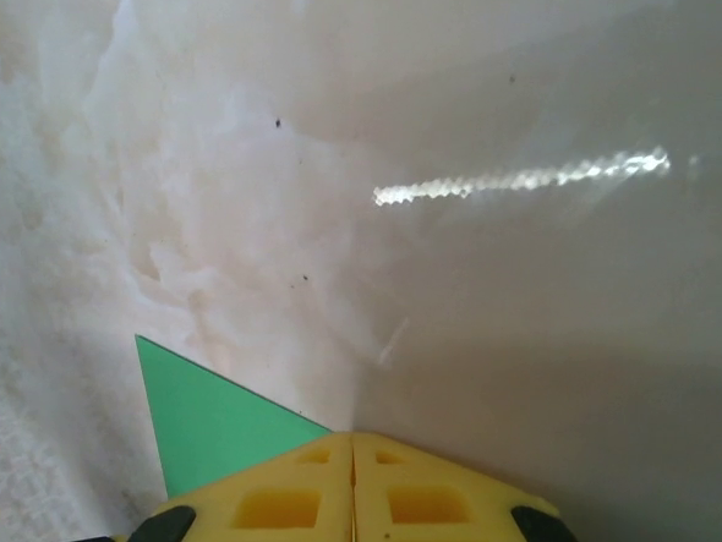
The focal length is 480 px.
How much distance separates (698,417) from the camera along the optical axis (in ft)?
0.18

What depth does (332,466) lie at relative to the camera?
74 mm

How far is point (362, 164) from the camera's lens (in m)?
0.07

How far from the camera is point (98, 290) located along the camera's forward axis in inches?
5.69

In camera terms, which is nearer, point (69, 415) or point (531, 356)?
point (531, 356)

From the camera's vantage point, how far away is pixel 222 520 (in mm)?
60

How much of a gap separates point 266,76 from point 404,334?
4.8 cm

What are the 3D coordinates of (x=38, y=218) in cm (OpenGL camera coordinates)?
(-10.8, 1.8, -15.7)

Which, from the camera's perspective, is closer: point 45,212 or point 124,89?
point 124,89

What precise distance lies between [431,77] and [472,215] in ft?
0.06

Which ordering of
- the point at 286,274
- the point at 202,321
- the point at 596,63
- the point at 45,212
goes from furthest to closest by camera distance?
1. the point at 45,212
2. the point at 202,321
3. the point at 286,274
4. the point at 596,63

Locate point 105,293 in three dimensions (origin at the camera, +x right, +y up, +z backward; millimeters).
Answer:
(-76, -7, -141)

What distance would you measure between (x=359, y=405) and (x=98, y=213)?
92 mm

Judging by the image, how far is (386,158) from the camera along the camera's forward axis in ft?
0.23

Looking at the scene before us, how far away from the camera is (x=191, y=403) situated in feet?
0.42

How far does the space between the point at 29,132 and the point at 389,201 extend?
5.14 inches

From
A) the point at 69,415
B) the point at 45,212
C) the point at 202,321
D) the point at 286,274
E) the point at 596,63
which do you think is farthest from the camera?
the point at 69,415

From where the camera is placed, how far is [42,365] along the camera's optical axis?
202 mm

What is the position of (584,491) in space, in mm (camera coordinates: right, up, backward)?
(31, -30, -66)

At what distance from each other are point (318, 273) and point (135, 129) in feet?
0.19

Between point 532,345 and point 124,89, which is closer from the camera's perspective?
point 532,345

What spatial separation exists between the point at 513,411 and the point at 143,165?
94 millimetres

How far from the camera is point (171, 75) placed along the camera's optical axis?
94 millimetres
